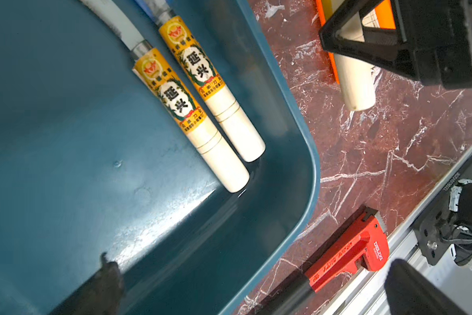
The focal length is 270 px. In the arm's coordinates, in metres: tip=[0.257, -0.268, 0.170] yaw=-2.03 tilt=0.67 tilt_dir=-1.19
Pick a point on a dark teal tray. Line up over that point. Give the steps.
Dark teal tray: pixel (35, 165)
Spot straight below the gripper: (171, 186)
Gap right in the picture ≈ -0.091 m
Gap up in the picture ≈ 0.023 m
Picture right, in the arm's axes = (cos(yaw), sin(yaw)) = (cos(-2.03), sin(-2.03)) = (-0.443, -0.896)
Picture up, in the arm's axes = (-sin(yaw), cos(yaw)) = (0.896, -0.443)
Move = gap right × picture right + gap up × picture up = -0.091 × (-0.443, -0.896) + 0.023 × (0.896, -0.443) = (0.061, 0.071) m
New position = tip + move = (0.257, -0.268) + (0.061, 0.071) = (0.318, -0.197) m
Length of the move = √(0.061² + 0.071²) = 0.094 m
Lined up before the move (within 0.02 m)? 0.094 ≥ 0.02, so no
